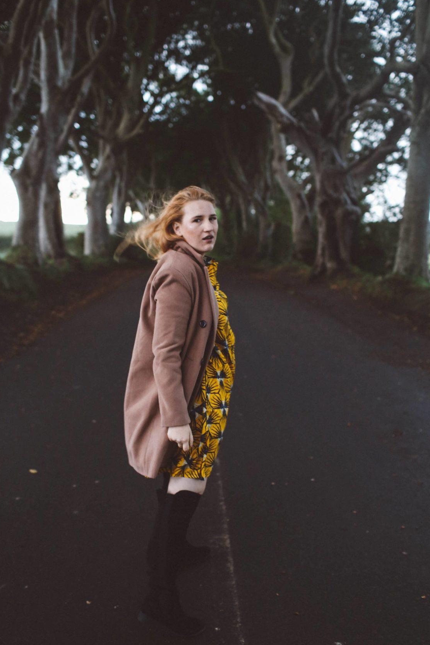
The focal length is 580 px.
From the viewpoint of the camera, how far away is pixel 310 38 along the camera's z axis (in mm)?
21573

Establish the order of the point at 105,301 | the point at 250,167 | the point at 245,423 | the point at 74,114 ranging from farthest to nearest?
the point at 250,167 → the point at 74,114 → the point at 105,301 → the point at 245,423

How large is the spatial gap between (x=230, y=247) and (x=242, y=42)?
21160 millimetres

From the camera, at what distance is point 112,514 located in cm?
366

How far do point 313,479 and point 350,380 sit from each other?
116 inches

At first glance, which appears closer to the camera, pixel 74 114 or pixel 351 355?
pixel 351 355

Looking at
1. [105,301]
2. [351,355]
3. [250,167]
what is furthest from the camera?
[250,167]

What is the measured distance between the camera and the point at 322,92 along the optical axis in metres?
23.8

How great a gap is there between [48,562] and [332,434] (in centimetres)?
284

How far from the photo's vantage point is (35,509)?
3.72 m

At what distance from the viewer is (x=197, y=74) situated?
24854mm

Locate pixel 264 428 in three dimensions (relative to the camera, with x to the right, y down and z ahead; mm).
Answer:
(459, 981, 5326)

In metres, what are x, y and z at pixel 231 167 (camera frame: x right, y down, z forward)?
(0.94, -8.75, 32.56)

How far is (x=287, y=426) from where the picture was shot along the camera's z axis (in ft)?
17.6

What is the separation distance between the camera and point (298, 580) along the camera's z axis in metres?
2.99

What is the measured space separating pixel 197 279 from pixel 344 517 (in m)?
2.02

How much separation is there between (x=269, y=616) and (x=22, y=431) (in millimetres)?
3181

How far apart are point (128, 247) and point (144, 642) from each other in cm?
3087

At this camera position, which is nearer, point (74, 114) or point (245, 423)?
point (245, 423)

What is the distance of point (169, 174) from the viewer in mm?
41791

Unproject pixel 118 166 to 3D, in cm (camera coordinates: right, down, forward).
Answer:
(-475, -764, 2829)

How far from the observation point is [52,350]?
8559 mm

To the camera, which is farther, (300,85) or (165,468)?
(300,85)
